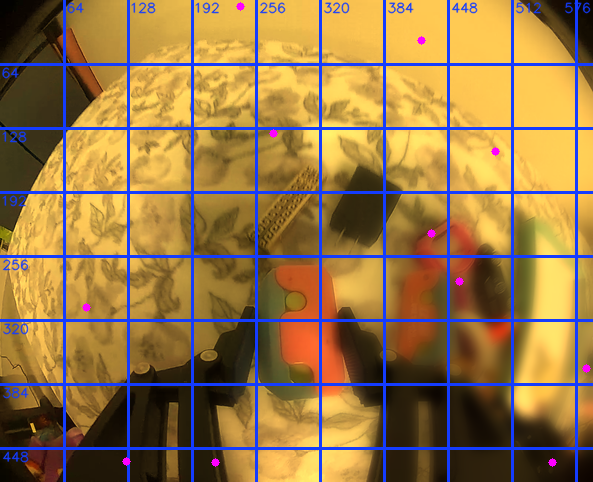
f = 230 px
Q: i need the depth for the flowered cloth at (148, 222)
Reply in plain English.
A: Looks like 0.183 meters.
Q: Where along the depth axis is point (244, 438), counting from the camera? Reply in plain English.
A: About 0.135 meters.
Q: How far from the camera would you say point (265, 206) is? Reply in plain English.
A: Depth: 0.184 meters.
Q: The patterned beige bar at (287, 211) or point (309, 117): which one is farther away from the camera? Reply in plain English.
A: point (309, 117)
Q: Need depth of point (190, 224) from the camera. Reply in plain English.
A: Somewhere near 0.181 meters.
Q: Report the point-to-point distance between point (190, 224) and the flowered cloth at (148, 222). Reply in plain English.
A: 0.050 meters
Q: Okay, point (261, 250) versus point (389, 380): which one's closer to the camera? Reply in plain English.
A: Point (389, 380) is closer.
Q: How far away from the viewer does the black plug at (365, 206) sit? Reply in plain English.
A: Close to 0.157 meters.
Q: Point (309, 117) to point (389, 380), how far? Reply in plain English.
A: 0.242 meters
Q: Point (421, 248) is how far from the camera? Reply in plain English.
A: I'd say 0.161 meters.
